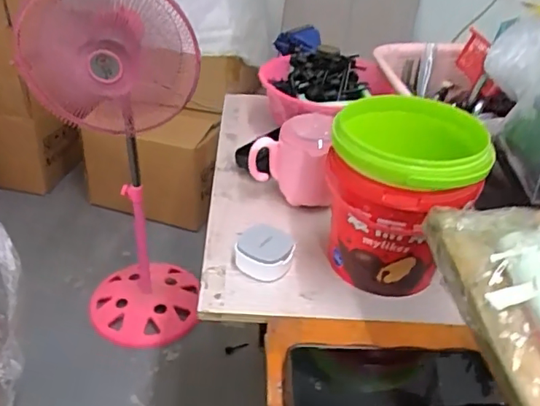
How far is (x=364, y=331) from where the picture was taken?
48.5 cm

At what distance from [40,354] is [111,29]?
834 mm

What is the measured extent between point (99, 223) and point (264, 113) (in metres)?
1.093

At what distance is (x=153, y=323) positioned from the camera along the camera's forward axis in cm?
139.6

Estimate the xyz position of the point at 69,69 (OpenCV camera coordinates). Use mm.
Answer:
(-379, -253, 1007)

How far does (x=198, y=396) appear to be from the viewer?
49.24 inches

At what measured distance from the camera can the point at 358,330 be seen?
483 mm

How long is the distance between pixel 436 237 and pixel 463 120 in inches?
7.85

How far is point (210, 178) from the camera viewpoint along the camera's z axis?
163.3 cm

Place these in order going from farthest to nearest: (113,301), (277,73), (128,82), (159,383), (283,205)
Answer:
(113,301), (159,383), (128,82), (277,73), (283,205)

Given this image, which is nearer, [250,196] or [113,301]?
[250,196]

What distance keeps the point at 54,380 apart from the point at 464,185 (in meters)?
1.172

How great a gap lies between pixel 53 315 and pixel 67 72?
27.63 inches

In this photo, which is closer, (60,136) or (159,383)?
(159,383)

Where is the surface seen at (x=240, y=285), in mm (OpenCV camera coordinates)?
(-30, 81, 533)

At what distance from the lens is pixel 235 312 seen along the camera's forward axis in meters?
0.501

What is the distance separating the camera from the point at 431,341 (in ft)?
1.545

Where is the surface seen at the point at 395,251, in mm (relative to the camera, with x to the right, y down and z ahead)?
(111, 43, 492)

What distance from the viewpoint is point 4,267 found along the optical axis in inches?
42.29

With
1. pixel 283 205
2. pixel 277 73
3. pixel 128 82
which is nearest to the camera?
pixel 283 205

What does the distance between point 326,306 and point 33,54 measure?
80.0 centimetres

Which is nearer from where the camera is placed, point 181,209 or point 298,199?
point 298,199

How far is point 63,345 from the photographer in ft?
4.376
